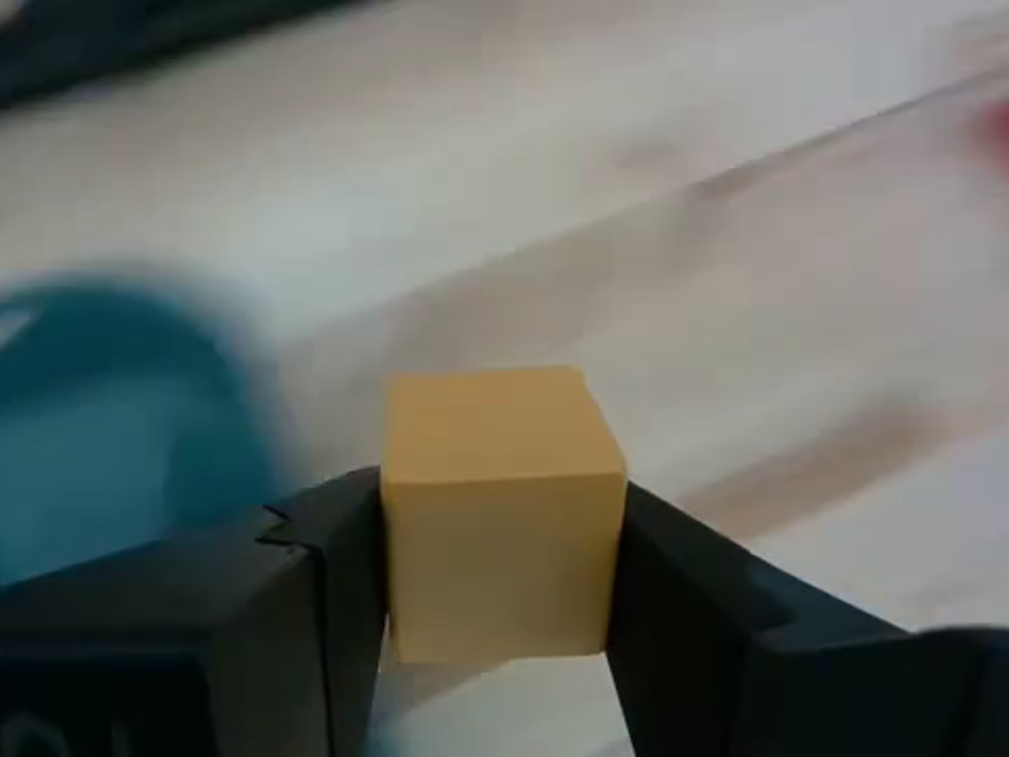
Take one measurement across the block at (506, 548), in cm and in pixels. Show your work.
True size ≈ 4.0 cm
Edges: (497, 370), (512, 656)
Size in pixels = sqrt((512 - 497)^2 + (656 - 370)^2) = 286 px
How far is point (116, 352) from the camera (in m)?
0.212
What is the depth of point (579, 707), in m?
0.237
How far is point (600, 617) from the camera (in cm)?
8.8
